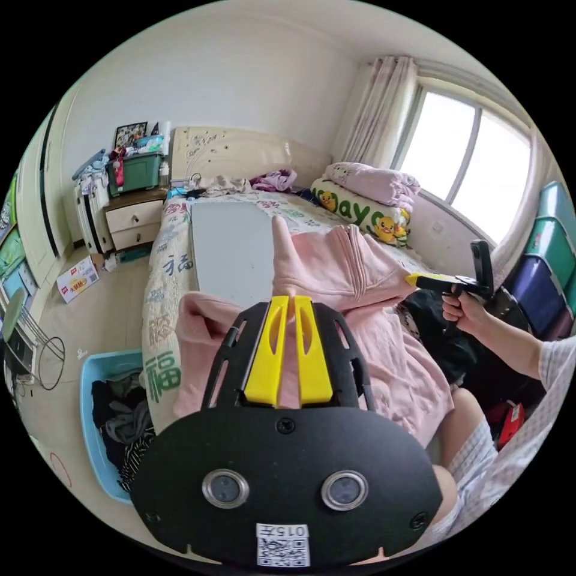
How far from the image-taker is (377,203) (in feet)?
3.62

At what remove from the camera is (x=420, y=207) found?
49.12 inches

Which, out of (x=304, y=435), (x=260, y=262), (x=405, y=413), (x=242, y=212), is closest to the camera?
(x=304, y=435)

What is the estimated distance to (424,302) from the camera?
0.53 m

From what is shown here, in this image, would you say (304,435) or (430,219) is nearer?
(304,435)

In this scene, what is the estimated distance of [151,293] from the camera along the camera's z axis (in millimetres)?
422

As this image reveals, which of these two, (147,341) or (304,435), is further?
(147,341)

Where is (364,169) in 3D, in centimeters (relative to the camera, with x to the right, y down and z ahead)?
(61.1, -102.9, 109.1)

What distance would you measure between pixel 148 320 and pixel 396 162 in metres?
2.54

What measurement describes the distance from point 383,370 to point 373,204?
1.25m

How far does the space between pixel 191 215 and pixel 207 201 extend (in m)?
0.29

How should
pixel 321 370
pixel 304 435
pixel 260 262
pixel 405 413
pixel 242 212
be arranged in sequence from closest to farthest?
pixel 304 435
pixel 321 370
pixel 405 413
pixel 260 262
pixel 242 212

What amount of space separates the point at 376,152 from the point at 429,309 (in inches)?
72.78

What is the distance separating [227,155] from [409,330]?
2.06m

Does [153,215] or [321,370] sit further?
[153,215]

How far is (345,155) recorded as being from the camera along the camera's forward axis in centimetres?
161.5

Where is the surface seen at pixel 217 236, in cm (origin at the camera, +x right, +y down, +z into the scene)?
(-31.6, -24.7, 66.6)

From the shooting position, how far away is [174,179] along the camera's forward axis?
119.0 cm

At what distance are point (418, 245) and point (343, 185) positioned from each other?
967mm

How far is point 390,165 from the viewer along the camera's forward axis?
1394 millimetres

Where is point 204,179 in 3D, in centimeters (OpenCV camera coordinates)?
(-75.0, -99.7, 115.1)

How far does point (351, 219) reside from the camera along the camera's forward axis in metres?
1.31

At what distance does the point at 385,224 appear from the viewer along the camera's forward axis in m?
1.10
